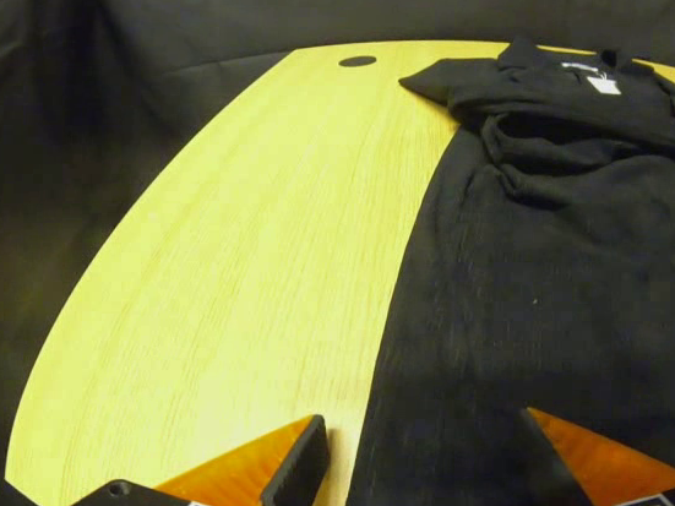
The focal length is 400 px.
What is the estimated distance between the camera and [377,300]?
0.600 feet

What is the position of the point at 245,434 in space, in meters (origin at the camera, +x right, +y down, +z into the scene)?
(-0.042, 0.084, 0.143)

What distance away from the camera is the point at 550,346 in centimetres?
14.1

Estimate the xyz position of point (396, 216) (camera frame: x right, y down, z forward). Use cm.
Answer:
(3.4, -2.5, 22.7)

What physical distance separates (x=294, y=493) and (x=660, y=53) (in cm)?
88.1

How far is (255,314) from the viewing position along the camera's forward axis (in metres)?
0.190

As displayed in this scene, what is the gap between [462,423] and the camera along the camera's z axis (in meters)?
0.127

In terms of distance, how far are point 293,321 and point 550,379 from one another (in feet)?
0.391

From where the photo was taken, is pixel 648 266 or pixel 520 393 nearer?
pixel 520 393

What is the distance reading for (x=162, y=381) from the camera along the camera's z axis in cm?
16.8

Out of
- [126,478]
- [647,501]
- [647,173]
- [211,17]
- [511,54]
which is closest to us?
[647,501]

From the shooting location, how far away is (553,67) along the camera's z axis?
36.6 cm

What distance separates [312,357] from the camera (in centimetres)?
16.6

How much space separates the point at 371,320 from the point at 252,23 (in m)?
0.701

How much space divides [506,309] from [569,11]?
2.227 ft

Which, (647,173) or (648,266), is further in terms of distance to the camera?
(647,173)

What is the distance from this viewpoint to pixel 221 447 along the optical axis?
0.139 metres

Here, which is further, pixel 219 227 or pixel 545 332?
pixel 219 227

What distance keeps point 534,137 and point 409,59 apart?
1.075 ft

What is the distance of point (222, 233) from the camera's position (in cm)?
24.5

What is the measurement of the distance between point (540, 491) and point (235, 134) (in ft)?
1.295

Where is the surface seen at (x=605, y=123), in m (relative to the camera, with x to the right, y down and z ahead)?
(0.187, -0.110, 0.215)

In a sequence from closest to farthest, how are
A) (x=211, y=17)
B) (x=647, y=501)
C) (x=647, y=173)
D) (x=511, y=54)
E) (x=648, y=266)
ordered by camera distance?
(x=647, y=501), (x=648, y=266), (x=647, y=173), (x=511, y=54), (x=211, y=17)
